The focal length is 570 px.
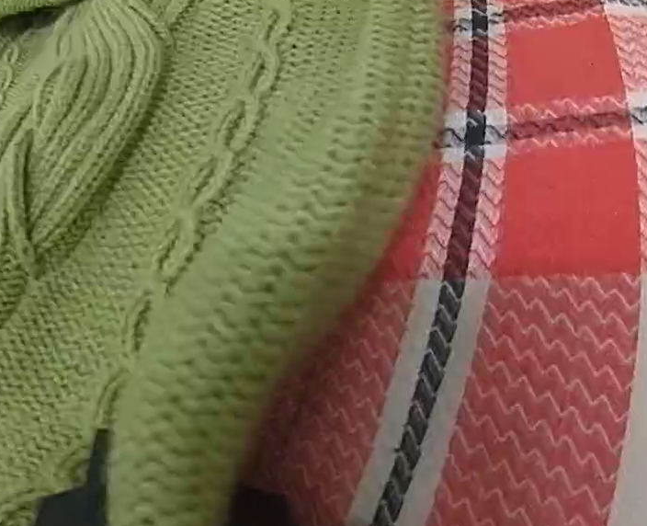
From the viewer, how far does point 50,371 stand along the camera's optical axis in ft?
0.468

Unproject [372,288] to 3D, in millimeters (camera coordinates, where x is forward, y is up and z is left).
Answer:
(129, -6, -11)

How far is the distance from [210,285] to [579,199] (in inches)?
3.23

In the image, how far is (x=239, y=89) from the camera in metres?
0.170

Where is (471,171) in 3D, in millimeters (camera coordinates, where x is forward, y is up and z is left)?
(134, 22, -37)

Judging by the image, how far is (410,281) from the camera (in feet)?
0.413

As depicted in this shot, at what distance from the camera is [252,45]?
7.04 inches

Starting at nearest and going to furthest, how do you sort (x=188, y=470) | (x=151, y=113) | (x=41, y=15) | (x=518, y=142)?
(x=188, y=470) → (x=518, y=142) → (x=151, y=113) → (x=41, y=15)

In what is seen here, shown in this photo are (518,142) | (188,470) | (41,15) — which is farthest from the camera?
(41,15)

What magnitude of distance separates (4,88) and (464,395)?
30.5cm

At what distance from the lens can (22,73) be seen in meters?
0.279

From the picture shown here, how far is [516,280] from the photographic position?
0.115 metres

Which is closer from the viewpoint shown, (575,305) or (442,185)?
(575,305)

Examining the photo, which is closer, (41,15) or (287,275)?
(287,275)

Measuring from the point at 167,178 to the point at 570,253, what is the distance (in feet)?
0.376

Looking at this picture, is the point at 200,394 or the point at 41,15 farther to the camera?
the point at 41,15

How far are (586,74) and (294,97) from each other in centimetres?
8.3

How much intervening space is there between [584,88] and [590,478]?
9.2 centimetres

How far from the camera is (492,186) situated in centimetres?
12.9

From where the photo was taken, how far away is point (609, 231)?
11.0 centimetres

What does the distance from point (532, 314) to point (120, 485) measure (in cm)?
8.3

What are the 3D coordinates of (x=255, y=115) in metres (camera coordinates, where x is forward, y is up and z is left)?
(0.159, 0.043, 0.018)

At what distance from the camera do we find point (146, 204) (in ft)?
0.539
